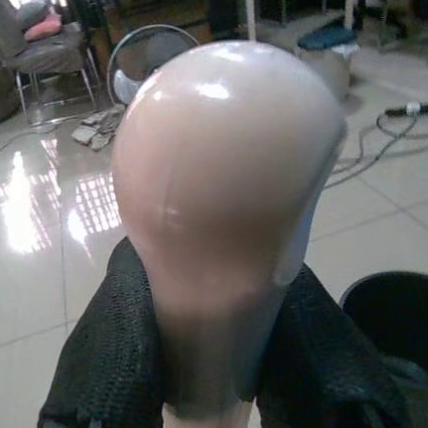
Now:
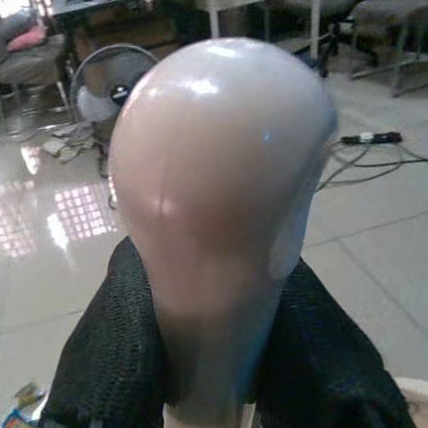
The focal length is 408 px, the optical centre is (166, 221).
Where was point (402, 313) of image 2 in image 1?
out of view
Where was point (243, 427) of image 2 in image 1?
on the gripper
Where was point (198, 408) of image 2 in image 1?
on the gripper
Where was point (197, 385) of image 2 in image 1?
on the gripper
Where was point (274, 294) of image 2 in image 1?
on the gripper
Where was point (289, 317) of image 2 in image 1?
on the gripper
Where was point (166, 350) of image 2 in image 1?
on the gripper
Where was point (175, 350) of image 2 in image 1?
on the gripper
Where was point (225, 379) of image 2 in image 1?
on the gripper
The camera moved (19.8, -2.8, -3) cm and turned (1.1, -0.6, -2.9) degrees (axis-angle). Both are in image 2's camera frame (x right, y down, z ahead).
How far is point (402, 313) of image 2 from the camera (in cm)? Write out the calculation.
Match in image 1: out of view, so can't triangulate
Depth ≈ 97.4 cm
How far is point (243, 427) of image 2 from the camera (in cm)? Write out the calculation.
Match in image 1: it moves with the camera, so can't triangulate
Depth ≈ 8.3 cm
